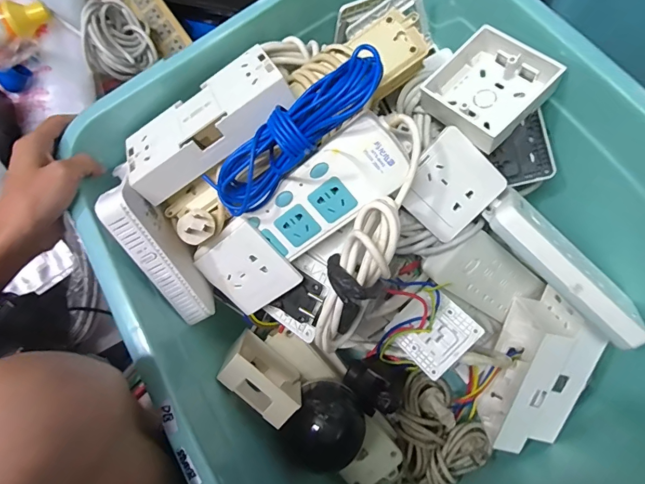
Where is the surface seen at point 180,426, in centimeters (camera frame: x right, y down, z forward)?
(-10.8, 14.0, 29.4)

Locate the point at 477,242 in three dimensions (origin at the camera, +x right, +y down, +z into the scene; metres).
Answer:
(0.161, 0.000, 0.425)

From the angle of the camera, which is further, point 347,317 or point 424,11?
point 424,11

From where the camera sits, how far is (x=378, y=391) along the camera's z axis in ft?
1.518

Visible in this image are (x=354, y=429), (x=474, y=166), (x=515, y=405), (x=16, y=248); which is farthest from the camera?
(x=515, y=405)

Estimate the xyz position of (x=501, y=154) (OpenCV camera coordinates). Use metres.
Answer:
(0.175, -0.086, 0.402)

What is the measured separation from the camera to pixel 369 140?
0.339 metres

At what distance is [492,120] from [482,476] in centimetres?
44.4

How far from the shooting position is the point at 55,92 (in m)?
0.588

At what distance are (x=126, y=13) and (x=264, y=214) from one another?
20.19 inches

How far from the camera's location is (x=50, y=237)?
0.352 metres

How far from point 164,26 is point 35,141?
481 millimetres

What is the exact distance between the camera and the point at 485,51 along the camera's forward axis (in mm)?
407

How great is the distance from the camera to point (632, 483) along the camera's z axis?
15.74 inches

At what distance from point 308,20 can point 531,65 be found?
0.756ft

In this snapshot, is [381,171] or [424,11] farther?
[424,11]

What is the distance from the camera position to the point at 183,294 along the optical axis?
15.29 inches

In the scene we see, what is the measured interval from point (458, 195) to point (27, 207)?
1.285 feet

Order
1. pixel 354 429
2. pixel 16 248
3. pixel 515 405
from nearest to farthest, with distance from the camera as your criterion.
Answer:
pixel 16 248, pixel 354 429, pixel 515 405

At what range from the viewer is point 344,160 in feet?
1.152

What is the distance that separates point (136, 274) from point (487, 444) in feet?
1.595

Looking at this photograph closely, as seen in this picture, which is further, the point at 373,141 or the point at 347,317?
the point at 347,317

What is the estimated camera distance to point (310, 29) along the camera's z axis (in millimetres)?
444
